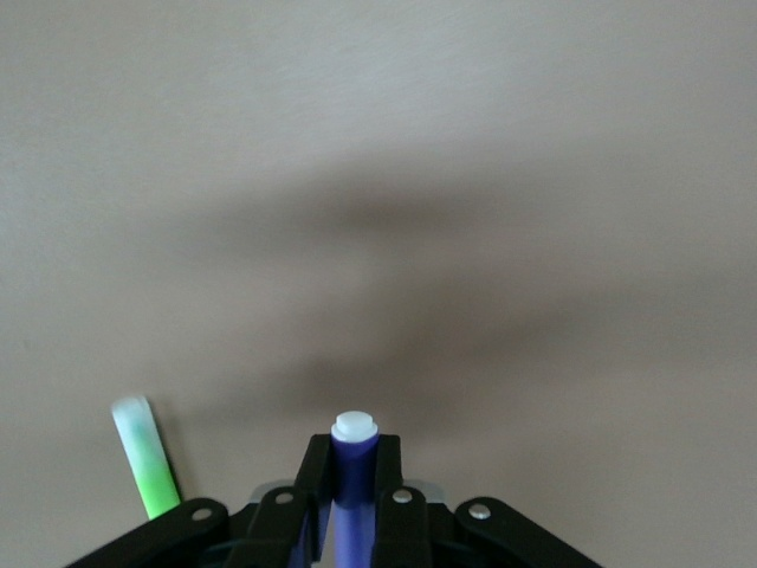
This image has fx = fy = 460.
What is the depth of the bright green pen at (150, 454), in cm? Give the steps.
Physical size ≈ 1.6 cm
Edge pixels: (129, 462), (165, 449)
Apparent size = sqrt((165 - 129)^2 + (462 - 449)^2) = 38 px
Distance = focal length * physical size / apparent size = 460 * 1.6 / 38 = 19.4 cm
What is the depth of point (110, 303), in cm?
19.0
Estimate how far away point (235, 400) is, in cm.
20.3
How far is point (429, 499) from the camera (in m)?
0.216
